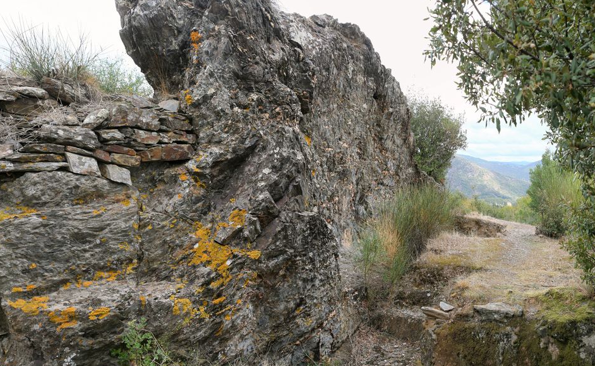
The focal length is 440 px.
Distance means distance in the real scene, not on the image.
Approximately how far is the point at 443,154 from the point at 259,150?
9.18 meters

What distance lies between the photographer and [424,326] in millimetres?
5860

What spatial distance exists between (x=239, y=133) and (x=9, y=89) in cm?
252

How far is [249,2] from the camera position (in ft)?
18.6

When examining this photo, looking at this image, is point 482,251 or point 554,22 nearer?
point 554,22

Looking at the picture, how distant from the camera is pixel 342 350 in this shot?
19.1ft

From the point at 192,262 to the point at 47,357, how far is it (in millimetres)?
1525

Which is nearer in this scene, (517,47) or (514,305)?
(517,47)

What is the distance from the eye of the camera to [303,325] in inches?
208

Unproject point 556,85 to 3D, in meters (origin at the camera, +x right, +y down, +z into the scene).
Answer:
(1.53, -0.59, 2.74)

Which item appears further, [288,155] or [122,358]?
[288,155]

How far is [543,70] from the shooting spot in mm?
2733

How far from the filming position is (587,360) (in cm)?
437

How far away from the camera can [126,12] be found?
5566mm

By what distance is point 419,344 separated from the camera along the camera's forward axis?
20.3ft

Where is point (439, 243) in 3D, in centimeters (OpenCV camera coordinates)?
(257, 111, 835)

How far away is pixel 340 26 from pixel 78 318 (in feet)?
25.8

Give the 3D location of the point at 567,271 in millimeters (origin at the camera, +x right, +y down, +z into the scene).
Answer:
(3772, 1237, 6583)

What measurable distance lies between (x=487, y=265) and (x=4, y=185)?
6.78 m

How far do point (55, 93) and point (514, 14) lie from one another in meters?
4.58

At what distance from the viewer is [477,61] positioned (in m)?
3.91

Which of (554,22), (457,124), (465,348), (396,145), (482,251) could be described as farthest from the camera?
(457,124)

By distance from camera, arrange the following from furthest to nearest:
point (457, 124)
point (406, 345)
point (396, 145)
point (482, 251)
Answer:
point (457, 124) → point (396, 145) → point (482, 251) → point (406, 345)
